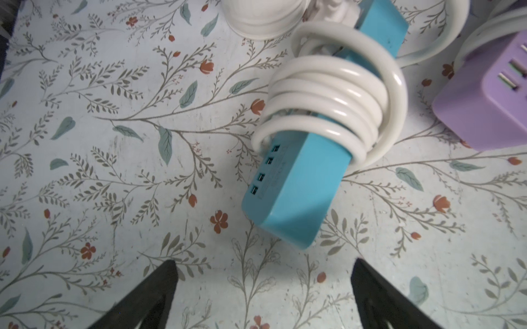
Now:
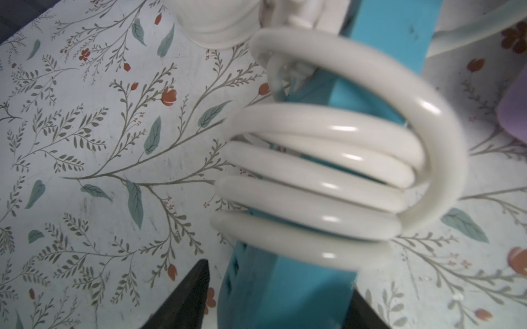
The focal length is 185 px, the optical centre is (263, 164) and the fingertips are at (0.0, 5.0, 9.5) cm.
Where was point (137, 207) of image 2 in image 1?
[166, 148]
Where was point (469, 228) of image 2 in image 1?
[413, 181]
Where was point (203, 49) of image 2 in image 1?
[240, 37]
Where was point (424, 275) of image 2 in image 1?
[382, 210]
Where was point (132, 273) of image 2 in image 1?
[155, 200]
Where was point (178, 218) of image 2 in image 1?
[203, 159]
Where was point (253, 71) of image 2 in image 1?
[278, 60]
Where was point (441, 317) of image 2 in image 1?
[390, 237]
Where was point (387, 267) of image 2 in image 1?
[359, 203]
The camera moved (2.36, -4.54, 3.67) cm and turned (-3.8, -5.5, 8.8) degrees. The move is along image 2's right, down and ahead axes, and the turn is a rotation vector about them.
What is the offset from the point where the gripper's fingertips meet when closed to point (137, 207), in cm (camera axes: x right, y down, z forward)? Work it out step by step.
In image 1: (166, 148)
Lens distortion: small
Without the rotation = (166, 148) rotated by (3.8, 5.5, -8.8) degrees = (185, 150)
Disparity in y = 150 − 207 = -57 px
Pixels from centre = 150 − 164 = -14 px
Depth = (focal length × move down − pixels from centre × move ahead) ÷ disparity = (185 × (-4.54) − (-14) × 3.67) ÷ (-57) = (-839.9 − (-51.38)) ÷ (-57) = -788.52 ÷ (-57) = 13.8 cm
Right of the camera = (x − centre x) × depth ÷ focal length = (137 − 263) × 13.8 ÷ 185 = -9.4 cm
Down from the camera = (y − centre y) × depth ÷ focal length = (207 − 164) × 13.8 ÷ 185 = 3.2 cm
From the fingertips = (right, down, depth) − fingertips = (-9.4, 3.2, 13.8) − (0.0, 5.0, 9.5) = (-9.4, -1.8, 4.3) cm
If I closed now, would that point be between the fingertips? no
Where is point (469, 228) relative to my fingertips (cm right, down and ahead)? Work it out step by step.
In image 1: (413, 181)
Lens distortion: small
Without the rotation = (413, 181) rotated by (3.8, 5.5, -8.8) degrees = (445, 143)
Disparity in y = 143 − 228 = -85 px
Pixels from centre = 143 − 164 = -21 px
Depth = (focal length × move down − pixels from centre × move ahead) ÷ disparity = (185 × (-4.54) − (-21) × 3.67) ÷ (-85) = (-839.9 − (-77.07)) ÷ (-85) = -762.83 ÷ (-85) = 9.0 cm
Right of the camera ≈ 10.0 cm
Down from the camera ≈ 2.9 cm
From the fingertips = (right, down, depth) − fingertips = (10.0, 2.9, 9.0) − (0.0, 5.0, 9.5) = (10.0, -2.1, -0.5) cm
If I closed now, would that point be between the fingertips? no
